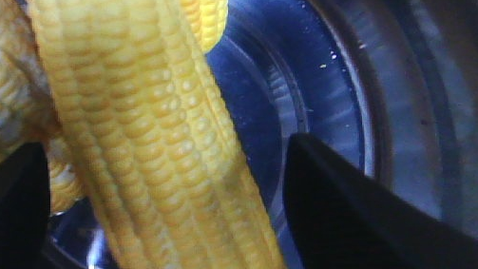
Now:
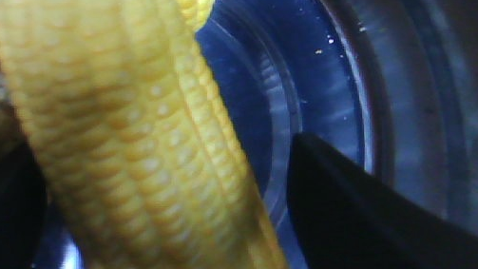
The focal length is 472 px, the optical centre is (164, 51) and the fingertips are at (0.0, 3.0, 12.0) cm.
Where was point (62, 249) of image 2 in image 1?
[91, 233]
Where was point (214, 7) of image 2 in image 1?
[227, 26]
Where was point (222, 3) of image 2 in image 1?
[236, 22]
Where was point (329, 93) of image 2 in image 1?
[332, 102]
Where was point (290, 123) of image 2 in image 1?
[298, 129]
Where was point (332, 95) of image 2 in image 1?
[335, 104]
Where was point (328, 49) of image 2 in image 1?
[331, 64]
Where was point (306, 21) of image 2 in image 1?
[311, 38]
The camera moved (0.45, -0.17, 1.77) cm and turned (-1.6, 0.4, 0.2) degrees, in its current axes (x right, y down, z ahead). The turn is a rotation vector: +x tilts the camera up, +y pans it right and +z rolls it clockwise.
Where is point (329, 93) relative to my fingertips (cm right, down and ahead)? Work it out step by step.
In image 1: (332, 102)
Lens distortion: small
With the camera's turn undone = (332, 102) rotated by (1.6, -0.4, -0.2) degrees = (328, 88)
Disparity in y = 88 − 93 = -5 px, too small to triangulate
Depth by eye ≈ 18.5 cm
Right of the camera = (x − centre x) × depth / focal length = (329 − 164) × 18.5 / 472 = 6.5 cm
Down from the camera = (y − centre y) × depth / focal length = (93 − 51) × 18.5 / 472 = 1.6 cm
From the fingertips = (right, down, depth) − fingertips = (6.5, 1.6, 18.5) − (0.0, 3.0, 12.0) = (6.5, -1.4, 6.5) cm
Is that point where the fingertips would close? no
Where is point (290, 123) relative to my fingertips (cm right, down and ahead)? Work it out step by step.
In image 1: (298, 129)
Lens distortion: small
With the camera's turn undone = (298, 129) rotated by (1.6, -0.4, -0.2) degrees = (294, 115)
Disparity in y = 115 − 123 = -8 px, too small to triangulate
Depth by eye ≈ 18.7 cm
Right of the camera = (x − centre x) × depth / focal length = (290 − 164) × 18.7 / 472 = 5.0 cm
Down from the camera = (y − centre y) × depth / focal length = (123 − 51) × 18.7 / 472 = 2.9 cm
From the fingertips = (right, down, depth) − fingertips = (5.0, 2.9, 18.7) − (0.0, 3.0, 12.0) = (5.0, -0.1, 6.7) cm
Is that point where the fingertips would close? no
